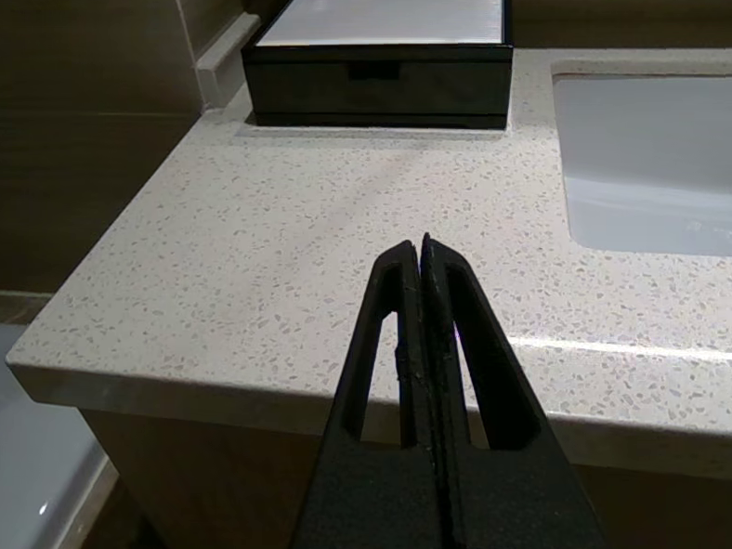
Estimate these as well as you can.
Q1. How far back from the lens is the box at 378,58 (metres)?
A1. 0.49 meters

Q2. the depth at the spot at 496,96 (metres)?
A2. 0.49 meters

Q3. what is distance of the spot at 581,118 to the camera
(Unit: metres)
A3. 0.62 meters

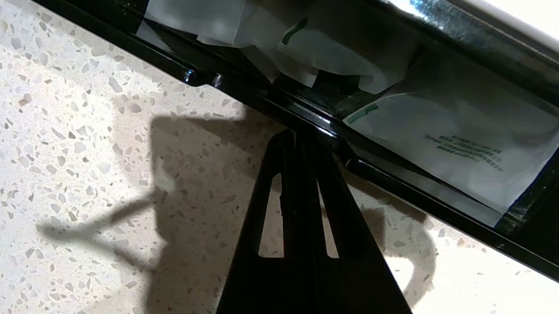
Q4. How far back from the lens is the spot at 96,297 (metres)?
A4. 0.18 meters

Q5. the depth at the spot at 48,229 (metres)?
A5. 0.17 meters

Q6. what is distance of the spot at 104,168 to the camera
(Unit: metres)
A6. 0.16 meters

